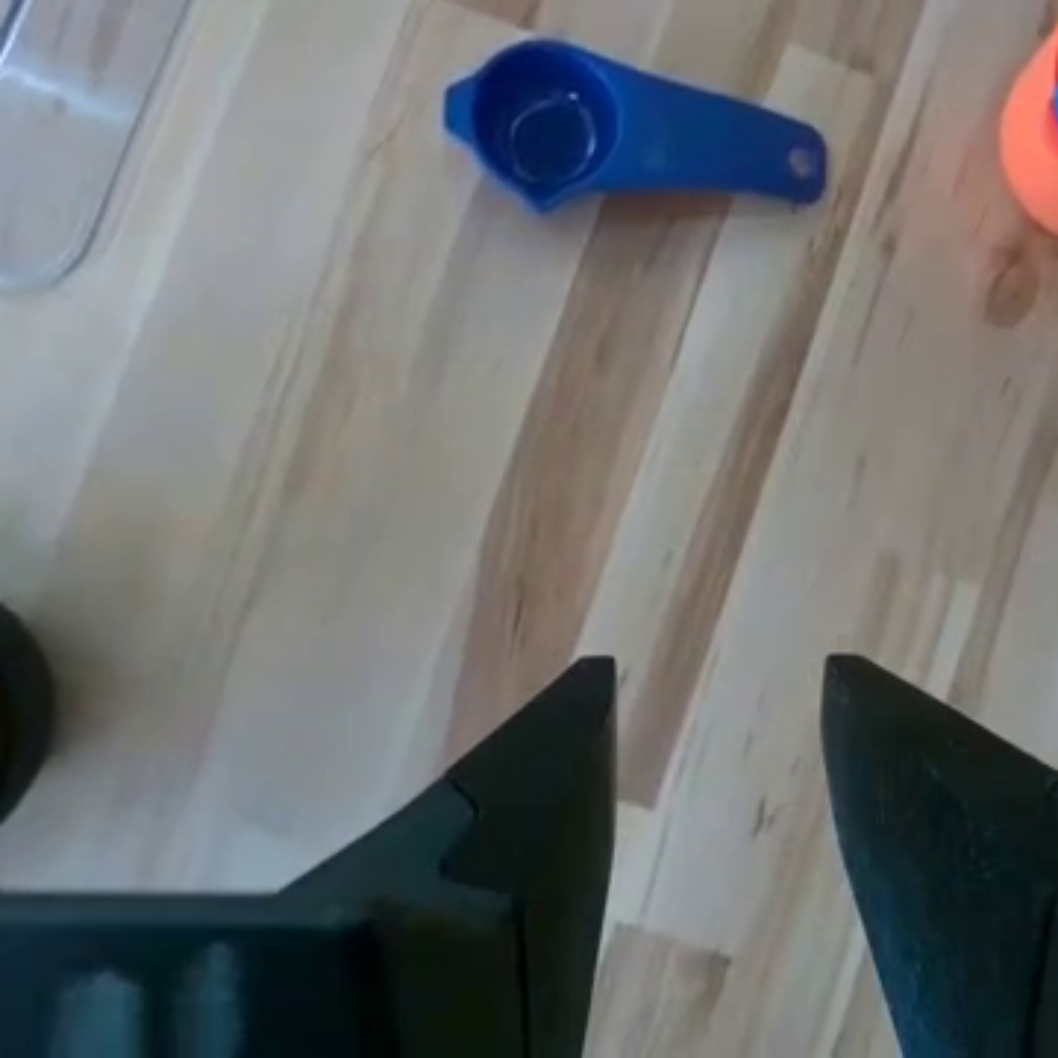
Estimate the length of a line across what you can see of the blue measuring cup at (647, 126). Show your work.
Actual size ≈ 12.7 cm
Endpoints: (445, 126), (806, 126)
Size in the image = 806 - 445 = 361 px
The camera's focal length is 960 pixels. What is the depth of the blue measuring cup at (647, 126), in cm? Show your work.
Depth = focal length × actual size / size in the image = 960 × 12.7 / 361 = 33.8 cm
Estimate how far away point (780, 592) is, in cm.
34.1
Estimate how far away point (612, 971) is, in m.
0.330
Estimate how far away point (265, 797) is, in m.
0.324
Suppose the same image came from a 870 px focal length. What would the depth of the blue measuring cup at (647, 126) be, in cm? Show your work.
Depth = focal length × actual size / size in the image = 870 × 12.7 / 361 = 30.6 cm
